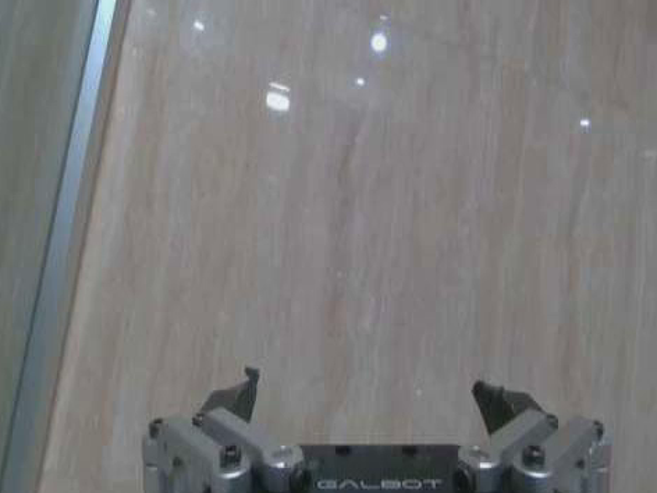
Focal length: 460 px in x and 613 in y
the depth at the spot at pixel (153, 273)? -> 64.3 centimetres
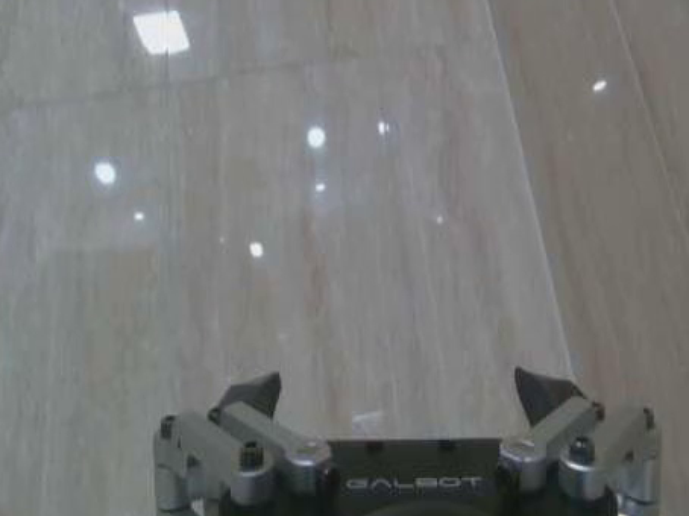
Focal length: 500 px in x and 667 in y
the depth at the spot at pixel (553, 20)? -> 58.5 centimetres
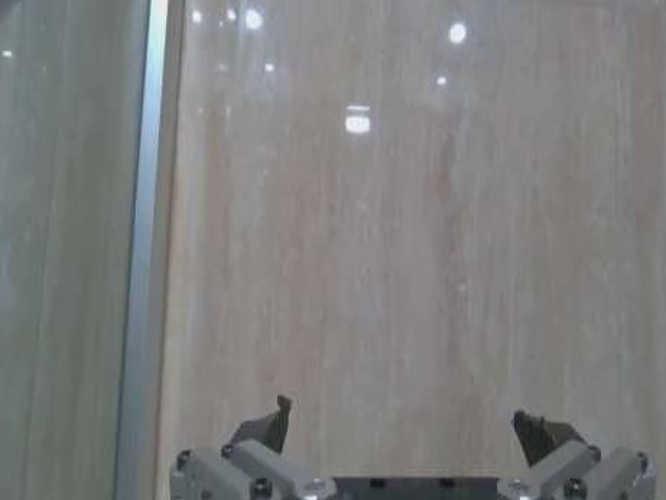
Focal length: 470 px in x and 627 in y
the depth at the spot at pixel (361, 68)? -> 63.1 centimetres
